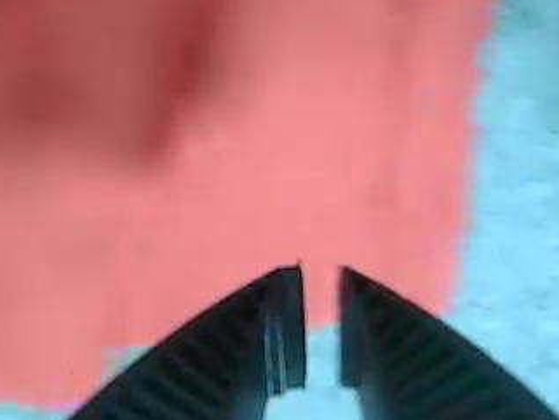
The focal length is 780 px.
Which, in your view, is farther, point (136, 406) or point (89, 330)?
point (89, 330)

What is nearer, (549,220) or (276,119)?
(276,119)

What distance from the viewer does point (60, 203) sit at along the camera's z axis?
161 millimetres

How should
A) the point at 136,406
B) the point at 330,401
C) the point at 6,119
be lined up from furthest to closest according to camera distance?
the point at 330,401
the point at 6,119
the point at 136,406

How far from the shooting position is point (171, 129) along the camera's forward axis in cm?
15.8

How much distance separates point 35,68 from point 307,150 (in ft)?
0.181

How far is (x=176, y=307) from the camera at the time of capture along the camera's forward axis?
17.8 cm

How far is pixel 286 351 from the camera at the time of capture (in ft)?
0.407

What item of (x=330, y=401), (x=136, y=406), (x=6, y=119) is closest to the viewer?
(x=136, y=406)

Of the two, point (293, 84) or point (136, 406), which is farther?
point (293, 84)

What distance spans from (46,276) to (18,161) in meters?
0.026

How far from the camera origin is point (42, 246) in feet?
0.542

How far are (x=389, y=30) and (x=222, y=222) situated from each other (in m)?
0.054

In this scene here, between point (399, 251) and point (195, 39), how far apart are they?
0.069 meters

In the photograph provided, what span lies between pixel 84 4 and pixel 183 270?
6.0cm

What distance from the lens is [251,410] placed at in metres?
0.113

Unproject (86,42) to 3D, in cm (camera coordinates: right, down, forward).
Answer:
(-3.6, -3.1, 14.7)

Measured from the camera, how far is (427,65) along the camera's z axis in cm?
16.1

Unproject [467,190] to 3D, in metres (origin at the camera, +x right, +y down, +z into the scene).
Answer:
(0.043, -0.004, 0.177)

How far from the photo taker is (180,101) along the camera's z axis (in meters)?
0.156

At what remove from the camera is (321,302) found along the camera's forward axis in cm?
18.5

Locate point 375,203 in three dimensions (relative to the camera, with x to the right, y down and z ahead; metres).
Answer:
(0.021, -0.001, 0.174)

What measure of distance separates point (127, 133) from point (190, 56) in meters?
0.020
